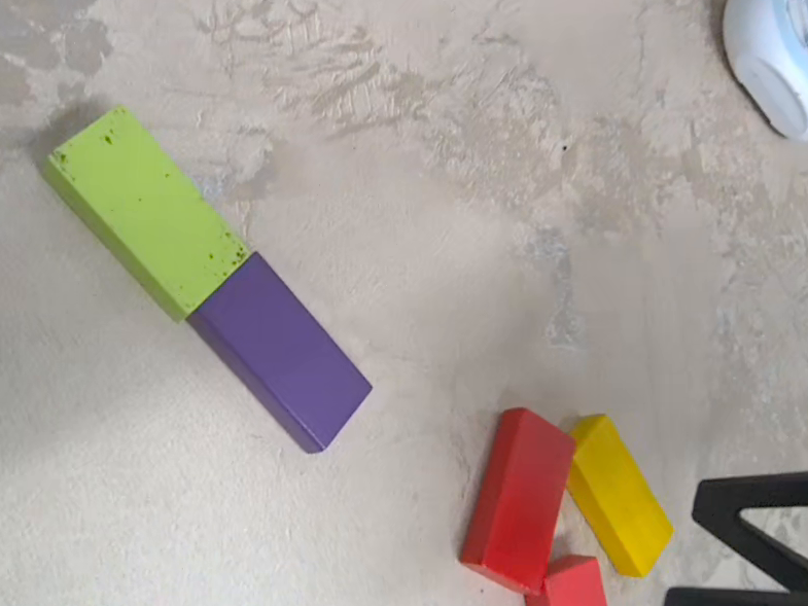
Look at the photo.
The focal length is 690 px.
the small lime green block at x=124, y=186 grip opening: 1.3 inches
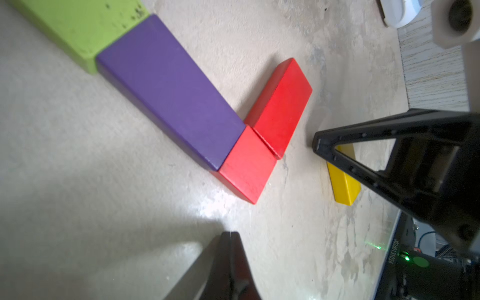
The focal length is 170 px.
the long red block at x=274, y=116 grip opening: 1.2 inches
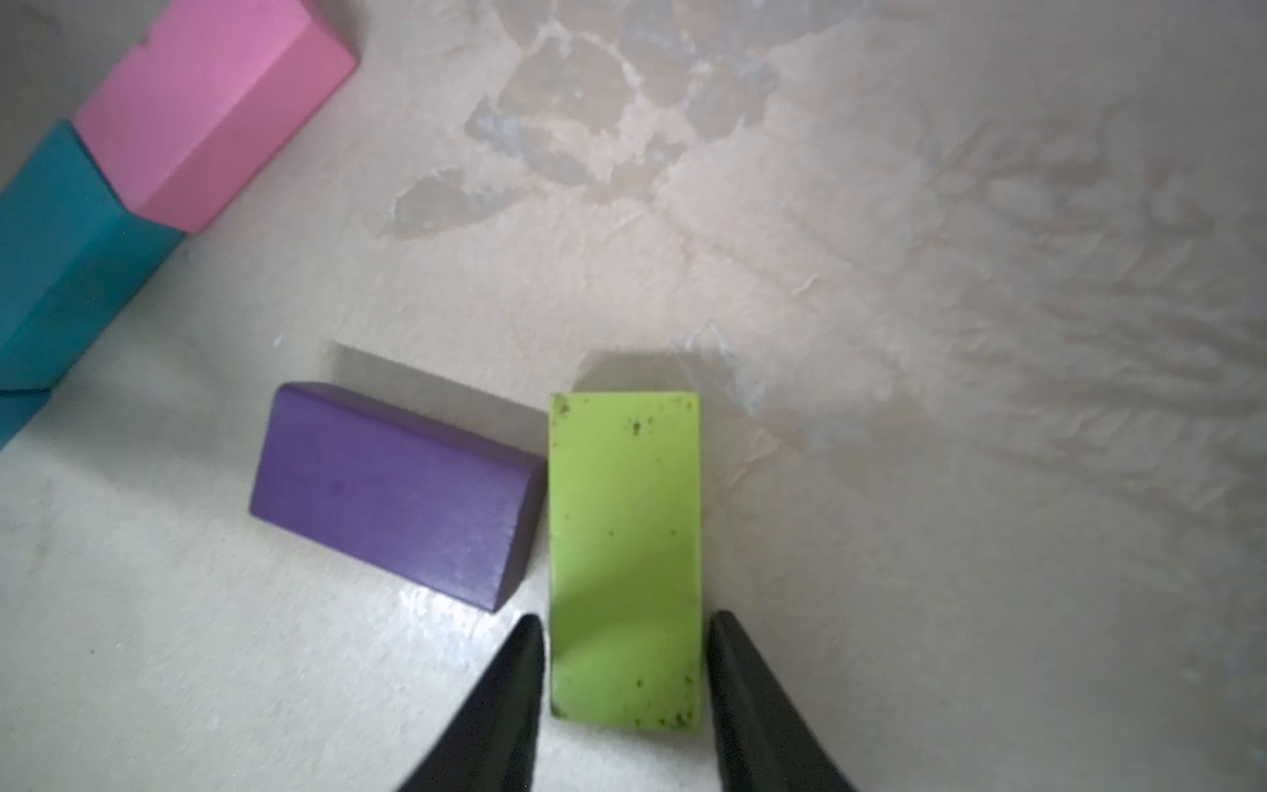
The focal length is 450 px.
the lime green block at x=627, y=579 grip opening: 1.2 inches
